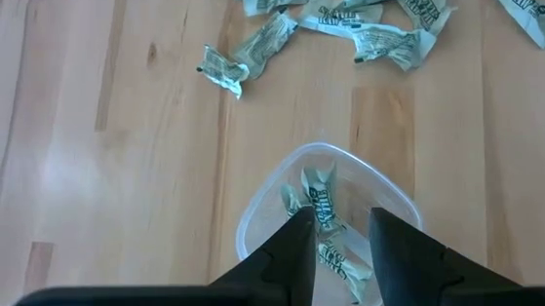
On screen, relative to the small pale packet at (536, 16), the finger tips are lower.
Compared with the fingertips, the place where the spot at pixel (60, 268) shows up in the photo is lower.
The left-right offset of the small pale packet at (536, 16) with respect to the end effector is 13.1 centimetres to the right.
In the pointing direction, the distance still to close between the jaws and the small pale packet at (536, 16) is 12.4 centimetres.
